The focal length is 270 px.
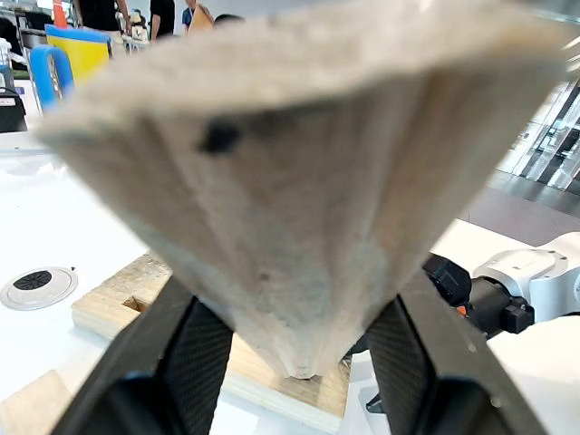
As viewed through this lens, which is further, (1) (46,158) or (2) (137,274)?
(1) (46,158)

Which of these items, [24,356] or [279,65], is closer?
[279,65]

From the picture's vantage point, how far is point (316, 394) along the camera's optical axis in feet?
0.684

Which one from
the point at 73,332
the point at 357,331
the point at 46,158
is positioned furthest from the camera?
the point at 46,158

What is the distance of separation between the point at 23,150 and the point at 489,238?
914 mm

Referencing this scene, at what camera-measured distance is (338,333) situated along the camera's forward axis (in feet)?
0.255

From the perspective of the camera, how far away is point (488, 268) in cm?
25.0

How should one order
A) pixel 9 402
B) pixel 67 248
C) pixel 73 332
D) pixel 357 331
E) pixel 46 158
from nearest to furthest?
1. pixel 357 331
2. pixel 9 402
3. pixel 73 332
4. pixel 67 248
5. pixel 46 158

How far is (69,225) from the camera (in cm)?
35.4

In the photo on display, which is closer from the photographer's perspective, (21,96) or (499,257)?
(499,257)

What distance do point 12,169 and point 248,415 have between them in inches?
21.31

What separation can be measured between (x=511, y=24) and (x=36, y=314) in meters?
0.346

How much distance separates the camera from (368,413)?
23.1 centimetres

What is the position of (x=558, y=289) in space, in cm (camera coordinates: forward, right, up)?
(22.9, 22.1, -4.5)

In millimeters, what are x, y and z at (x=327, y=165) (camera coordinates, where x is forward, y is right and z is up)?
(37, 4, 10)

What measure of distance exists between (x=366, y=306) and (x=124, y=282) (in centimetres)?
26.4

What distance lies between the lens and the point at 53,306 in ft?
0.830

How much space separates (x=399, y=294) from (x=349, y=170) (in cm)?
4.0

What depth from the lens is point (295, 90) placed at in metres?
0.032

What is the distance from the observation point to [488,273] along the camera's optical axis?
24.9 centimetres

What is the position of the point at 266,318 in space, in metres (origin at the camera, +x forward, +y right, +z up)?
(0.070, -0.007, -0.021)

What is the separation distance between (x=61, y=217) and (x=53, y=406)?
10.97 inches

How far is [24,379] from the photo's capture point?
19.8 cm
